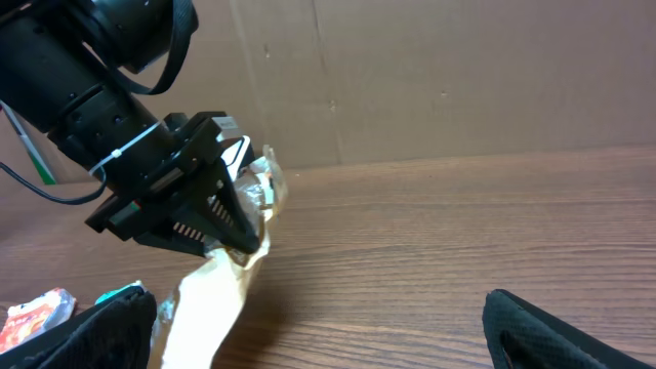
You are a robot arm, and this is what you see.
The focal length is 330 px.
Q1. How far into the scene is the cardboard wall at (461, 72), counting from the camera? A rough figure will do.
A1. 527 mm

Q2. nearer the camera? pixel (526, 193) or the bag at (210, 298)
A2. The bag at (210, 298)

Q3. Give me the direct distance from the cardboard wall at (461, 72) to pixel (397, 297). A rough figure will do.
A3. 381 mm

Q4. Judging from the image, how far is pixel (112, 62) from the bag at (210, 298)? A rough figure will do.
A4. 167 mm

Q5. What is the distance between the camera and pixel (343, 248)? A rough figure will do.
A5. 414 mm

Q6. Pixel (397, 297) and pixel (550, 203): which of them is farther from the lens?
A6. Pixel (550, 203)

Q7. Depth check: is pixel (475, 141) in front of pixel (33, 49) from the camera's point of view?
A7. No

